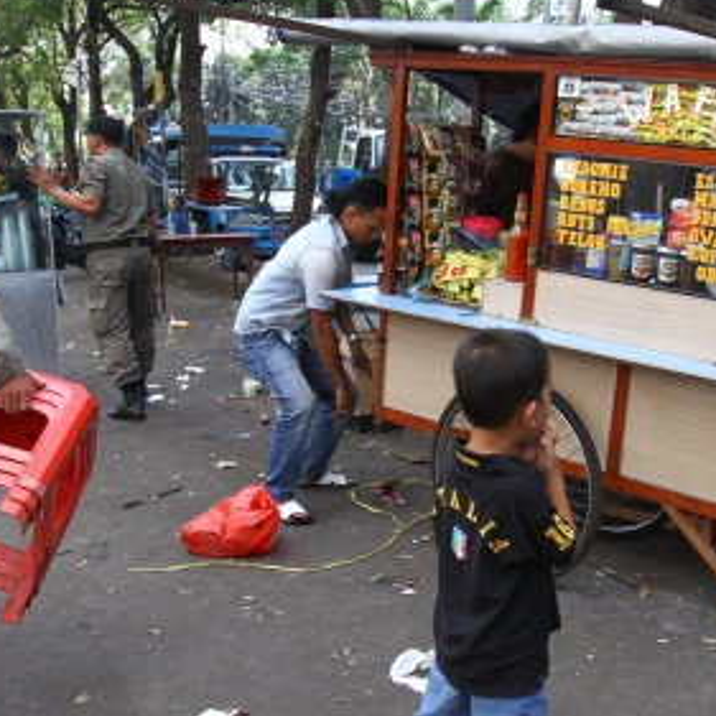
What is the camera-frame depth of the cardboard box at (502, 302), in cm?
517.6
